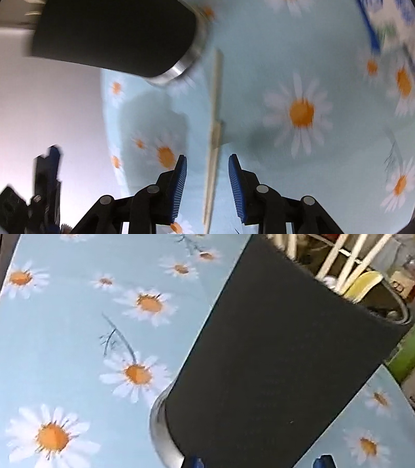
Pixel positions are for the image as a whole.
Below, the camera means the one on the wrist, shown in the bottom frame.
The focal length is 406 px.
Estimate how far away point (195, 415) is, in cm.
25.2
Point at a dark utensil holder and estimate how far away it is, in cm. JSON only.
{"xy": [277, 356], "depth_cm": 20.7}
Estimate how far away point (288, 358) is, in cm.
20.6
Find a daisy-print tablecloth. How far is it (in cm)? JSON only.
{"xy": [62, 336], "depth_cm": 30.5}
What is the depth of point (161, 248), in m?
0.503
